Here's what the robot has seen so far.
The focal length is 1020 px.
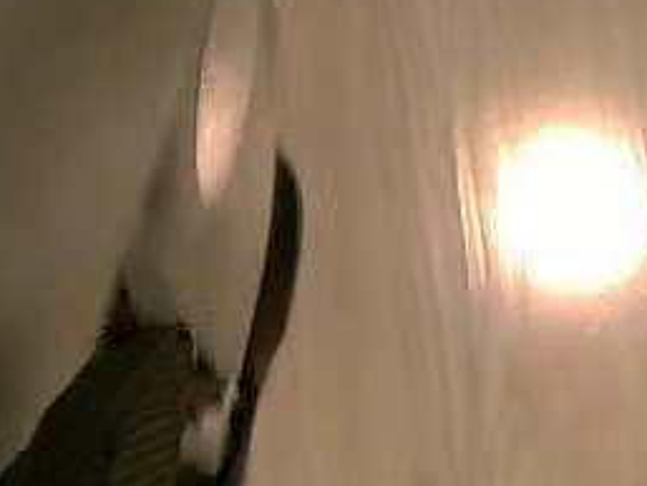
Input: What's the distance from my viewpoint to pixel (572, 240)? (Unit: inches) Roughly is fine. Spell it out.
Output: twenty inches
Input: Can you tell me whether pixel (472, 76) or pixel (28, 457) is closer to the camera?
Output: pixel (28, 457)
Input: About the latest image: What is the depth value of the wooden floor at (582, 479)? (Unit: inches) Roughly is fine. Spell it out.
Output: twenty-one inches
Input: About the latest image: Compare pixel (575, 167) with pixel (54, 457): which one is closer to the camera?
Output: pixel (54, 457)
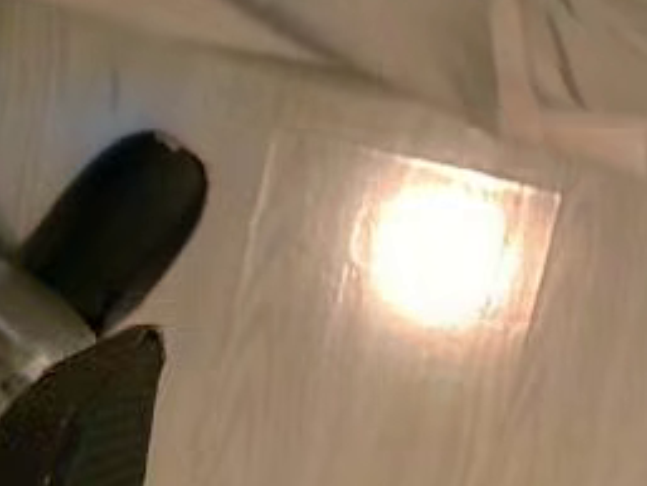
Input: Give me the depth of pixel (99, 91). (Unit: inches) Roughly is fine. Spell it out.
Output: twenty-four inches
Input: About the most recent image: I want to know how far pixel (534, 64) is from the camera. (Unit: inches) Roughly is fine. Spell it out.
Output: twelve inches
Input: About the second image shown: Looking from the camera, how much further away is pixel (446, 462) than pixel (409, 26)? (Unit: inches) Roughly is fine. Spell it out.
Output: fifteen inches
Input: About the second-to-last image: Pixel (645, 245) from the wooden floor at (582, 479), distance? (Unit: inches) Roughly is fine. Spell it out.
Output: five inches
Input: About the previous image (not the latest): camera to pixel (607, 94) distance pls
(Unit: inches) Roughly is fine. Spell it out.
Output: twenty inches
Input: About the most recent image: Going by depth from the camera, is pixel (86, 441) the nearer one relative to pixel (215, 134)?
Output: yes
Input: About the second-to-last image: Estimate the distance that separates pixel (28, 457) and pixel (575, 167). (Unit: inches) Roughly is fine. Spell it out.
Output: eighteen inches
